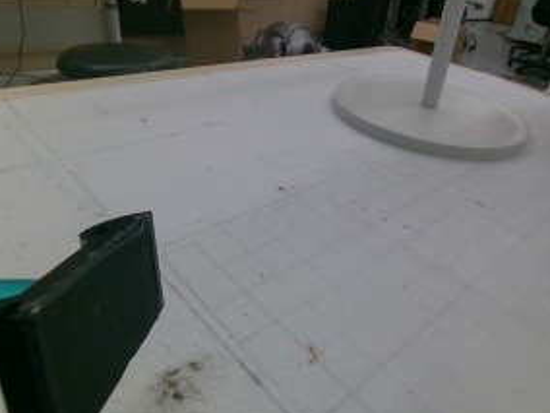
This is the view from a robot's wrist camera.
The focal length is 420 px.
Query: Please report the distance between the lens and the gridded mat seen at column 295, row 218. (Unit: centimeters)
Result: Approx. 26.8 centimeters
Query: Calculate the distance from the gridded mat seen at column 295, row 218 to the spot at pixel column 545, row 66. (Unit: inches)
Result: Approx. 145.6 inches
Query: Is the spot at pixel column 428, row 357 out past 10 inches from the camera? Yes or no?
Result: No
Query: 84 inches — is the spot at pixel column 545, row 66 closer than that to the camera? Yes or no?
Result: No
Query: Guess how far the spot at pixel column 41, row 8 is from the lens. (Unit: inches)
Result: Approx. 72.0 inches
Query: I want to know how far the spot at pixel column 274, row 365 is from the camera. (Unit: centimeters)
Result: Approx. 17.6 centimeters
